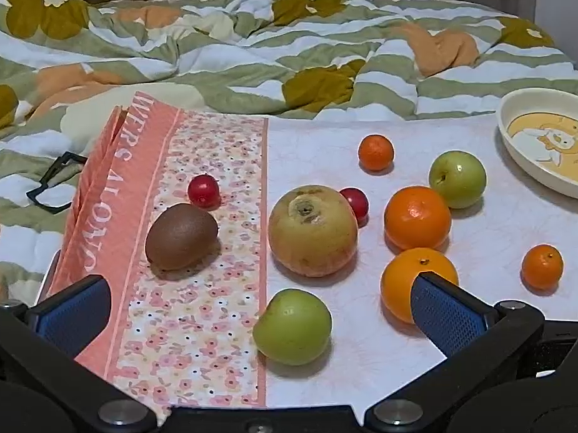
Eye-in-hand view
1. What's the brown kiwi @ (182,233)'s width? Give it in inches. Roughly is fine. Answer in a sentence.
The span of the brown kiwi @ (182,233) from edge to edge is 2 in.
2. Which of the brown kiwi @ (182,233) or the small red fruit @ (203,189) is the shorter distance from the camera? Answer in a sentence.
Between the brown kiwi @ (182,233) and the small red fruit @ (203,189), the one that comes first in depth is the brown kiwi.
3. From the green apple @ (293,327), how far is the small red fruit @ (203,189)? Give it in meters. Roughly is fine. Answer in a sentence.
The distance separating the green apple @ (293,327) and the small red fruit @ (203,189) is roughly 0.18 m.
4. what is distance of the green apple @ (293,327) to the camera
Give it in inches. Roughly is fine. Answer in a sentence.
From the viewpoint of this photo, the green apple @ (293,327) is 11 in away.
